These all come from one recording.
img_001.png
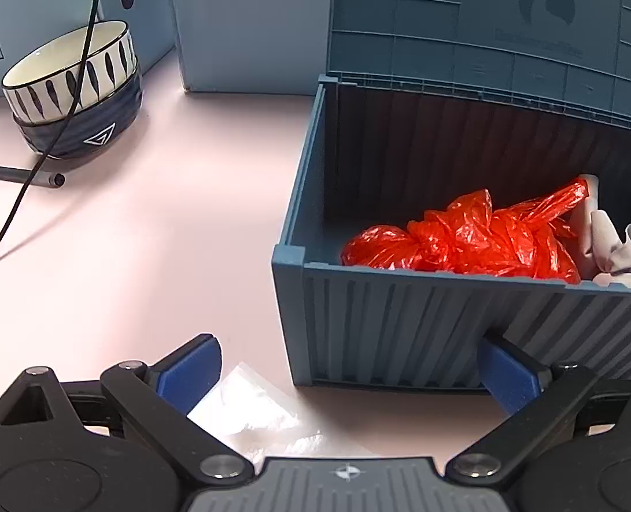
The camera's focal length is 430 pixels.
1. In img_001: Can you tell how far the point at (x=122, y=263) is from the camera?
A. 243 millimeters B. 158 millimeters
A.
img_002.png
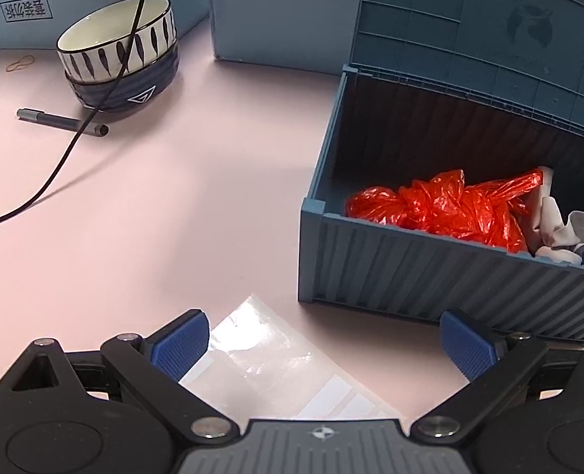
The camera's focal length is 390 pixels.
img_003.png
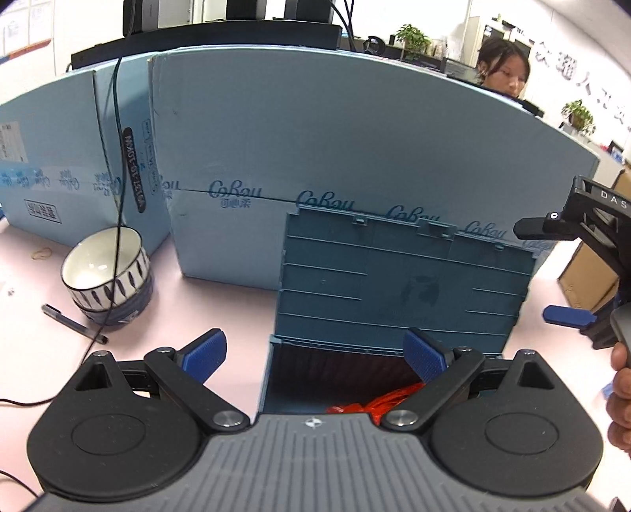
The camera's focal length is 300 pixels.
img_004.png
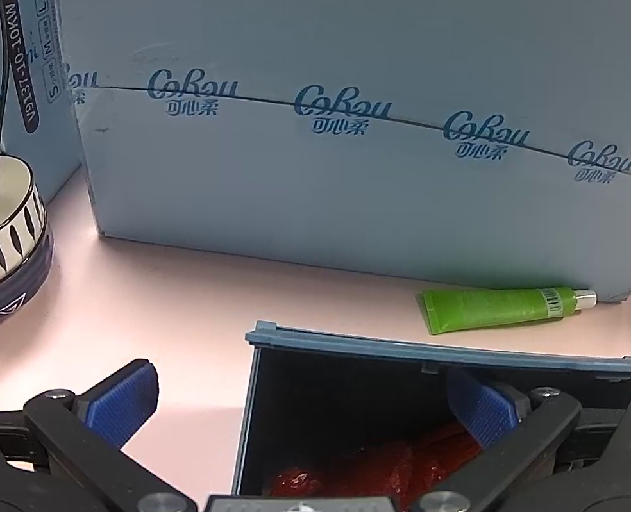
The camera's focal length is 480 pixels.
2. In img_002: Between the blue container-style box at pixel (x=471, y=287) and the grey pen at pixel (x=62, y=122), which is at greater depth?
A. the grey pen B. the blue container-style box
A.
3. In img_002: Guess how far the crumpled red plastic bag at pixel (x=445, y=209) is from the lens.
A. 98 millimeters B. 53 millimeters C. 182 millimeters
C.
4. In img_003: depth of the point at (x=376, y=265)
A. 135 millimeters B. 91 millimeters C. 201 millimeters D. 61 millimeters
C.
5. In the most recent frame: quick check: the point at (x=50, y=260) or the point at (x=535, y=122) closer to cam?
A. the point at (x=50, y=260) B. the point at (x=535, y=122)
B.
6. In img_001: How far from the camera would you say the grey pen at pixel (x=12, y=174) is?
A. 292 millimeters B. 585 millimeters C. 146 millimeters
A.
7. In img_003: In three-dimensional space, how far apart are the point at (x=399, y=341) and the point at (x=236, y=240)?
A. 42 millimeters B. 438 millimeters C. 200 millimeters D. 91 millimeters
C.
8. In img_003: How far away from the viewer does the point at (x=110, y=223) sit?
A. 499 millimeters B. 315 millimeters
B.
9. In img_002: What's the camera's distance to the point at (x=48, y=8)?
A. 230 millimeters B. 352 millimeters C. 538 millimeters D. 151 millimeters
B.
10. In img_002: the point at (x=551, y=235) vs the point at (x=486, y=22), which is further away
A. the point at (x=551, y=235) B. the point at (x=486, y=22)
A.
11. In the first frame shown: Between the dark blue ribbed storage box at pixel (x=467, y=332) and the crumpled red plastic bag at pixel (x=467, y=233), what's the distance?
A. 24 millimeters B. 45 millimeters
B.
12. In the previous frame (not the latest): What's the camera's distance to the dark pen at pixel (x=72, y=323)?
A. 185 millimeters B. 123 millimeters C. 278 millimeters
C.
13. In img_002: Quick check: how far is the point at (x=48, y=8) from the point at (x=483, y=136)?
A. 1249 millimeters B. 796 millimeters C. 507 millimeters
C.
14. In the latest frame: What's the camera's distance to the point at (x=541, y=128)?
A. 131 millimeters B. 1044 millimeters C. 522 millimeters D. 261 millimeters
D.
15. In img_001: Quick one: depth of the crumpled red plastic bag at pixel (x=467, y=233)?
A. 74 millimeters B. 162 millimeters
B.
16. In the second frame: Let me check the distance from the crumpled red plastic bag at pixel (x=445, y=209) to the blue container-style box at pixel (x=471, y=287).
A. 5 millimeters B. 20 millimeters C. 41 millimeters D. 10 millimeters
C.
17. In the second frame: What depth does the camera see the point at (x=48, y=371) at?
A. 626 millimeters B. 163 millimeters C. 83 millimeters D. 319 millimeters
C.
